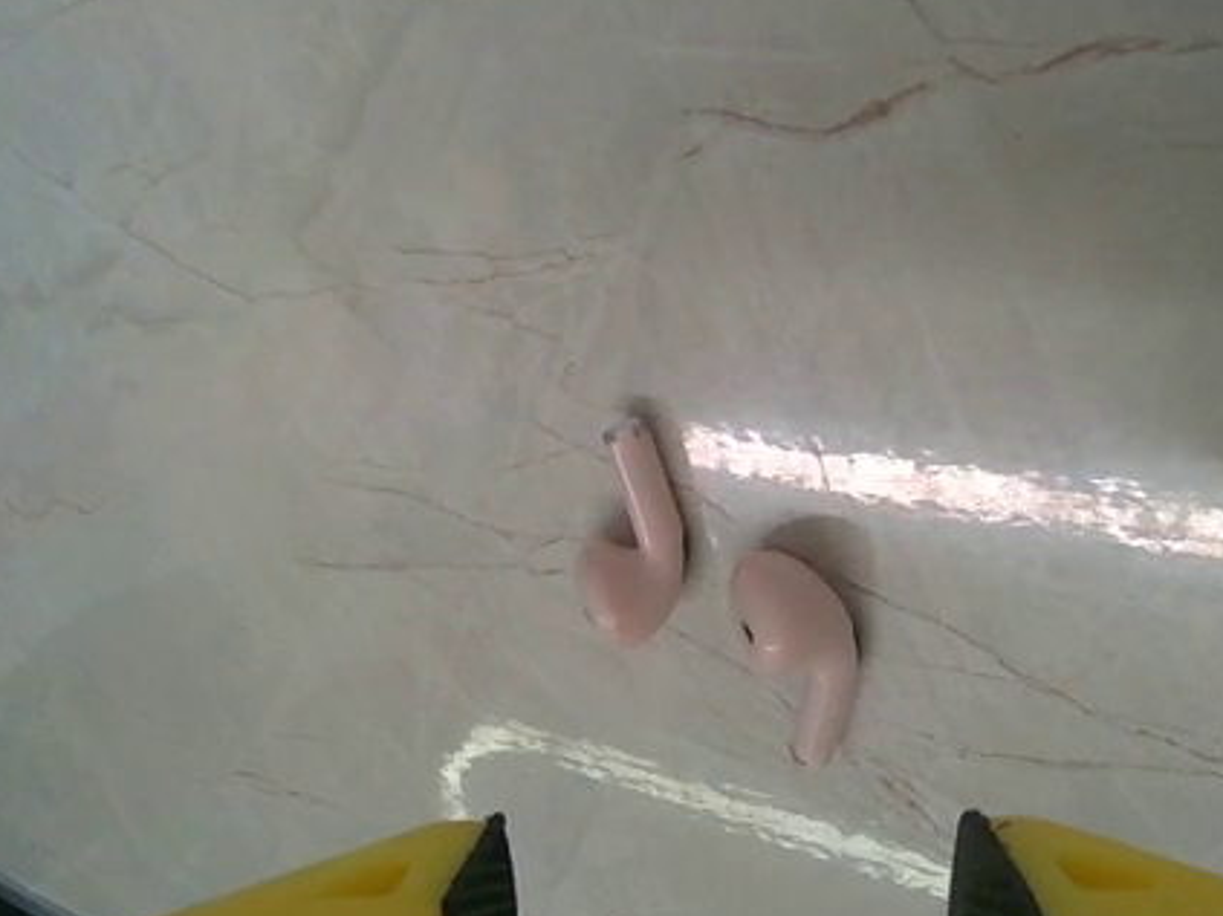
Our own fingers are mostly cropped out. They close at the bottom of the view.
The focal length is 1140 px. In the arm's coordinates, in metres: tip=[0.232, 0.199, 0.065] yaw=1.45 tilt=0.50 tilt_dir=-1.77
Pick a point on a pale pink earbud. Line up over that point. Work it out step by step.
Pale pink earbud: at (799, 625)
Going straight down, the gripper lands at: (950, 565)
Error right in the image ≈ -0.018 m
Error up in the image ≈ -0.010 m
Image right, in the arm's axes = (cos(yaw), sin(yaw)) = (cos(1.45), sin(1.45)) = (0.121, 0.993)
Image up, in the arm's axes = (-sin(yaw), cos(yaw)) = (-0.993, 0.121)
Move = error right × image right + error up × image up = -0.018 × (0.121, 0.993) + (-0.010) × (-0.993, 0.121) = (0.008, -0.019) m
Target = tip + move = (0.232, 0.199) + (0.008, -0.019) = (0.240, 0.180) m
Distance to move = √(0.008² + (-0.019)²) = 0.021 m
Already lined up (within 0.02 m)? 0.021 ≥ 0.02, so no
